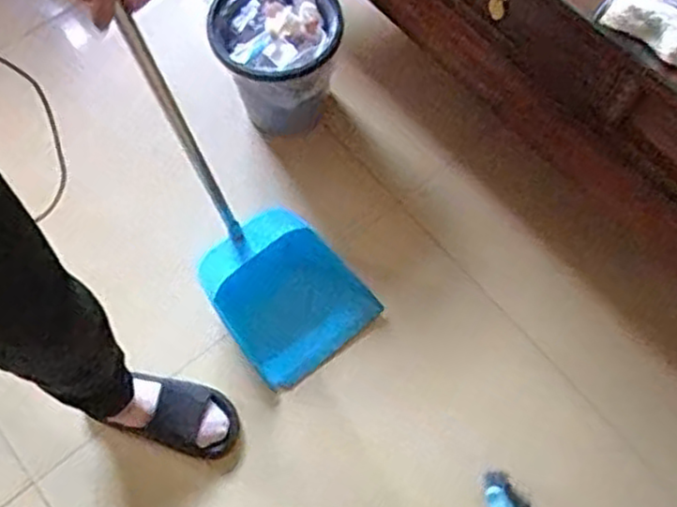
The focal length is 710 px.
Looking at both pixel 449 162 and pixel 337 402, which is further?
pixel 449 162

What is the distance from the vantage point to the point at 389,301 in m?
1.35

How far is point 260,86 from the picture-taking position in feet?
4.42

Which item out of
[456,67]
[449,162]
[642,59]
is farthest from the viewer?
[449,162]

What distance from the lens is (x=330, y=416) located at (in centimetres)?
126.5

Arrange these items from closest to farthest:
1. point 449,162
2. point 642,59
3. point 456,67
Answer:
point 642,59 → point 456,67 → point 449,162

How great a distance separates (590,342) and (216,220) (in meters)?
0.71

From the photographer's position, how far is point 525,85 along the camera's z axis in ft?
3.65

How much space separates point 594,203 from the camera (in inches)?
45.41

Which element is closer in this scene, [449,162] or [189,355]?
[189,355]

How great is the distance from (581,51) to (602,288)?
48.9 cm

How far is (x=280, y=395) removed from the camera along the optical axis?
1272 mm

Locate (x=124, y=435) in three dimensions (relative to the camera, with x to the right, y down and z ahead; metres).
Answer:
(-0.377, 0.323, 1.266)

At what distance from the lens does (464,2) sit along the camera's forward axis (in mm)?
1109

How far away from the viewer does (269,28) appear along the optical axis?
4.243ft

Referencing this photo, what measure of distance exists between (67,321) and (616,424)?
930mm

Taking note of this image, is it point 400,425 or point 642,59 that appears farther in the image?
point 400,425

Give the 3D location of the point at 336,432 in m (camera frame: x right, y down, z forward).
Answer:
(-0.003, 0.318, 1.255)

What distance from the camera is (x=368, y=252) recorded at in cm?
137.9

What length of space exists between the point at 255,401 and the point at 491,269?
0.51 metres

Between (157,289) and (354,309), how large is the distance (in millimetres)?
356

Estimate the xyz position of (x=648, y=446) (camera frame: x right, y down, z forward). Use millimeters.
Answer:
(538, 336, 1215)

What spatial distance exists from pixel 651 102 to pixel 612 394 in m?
0.57
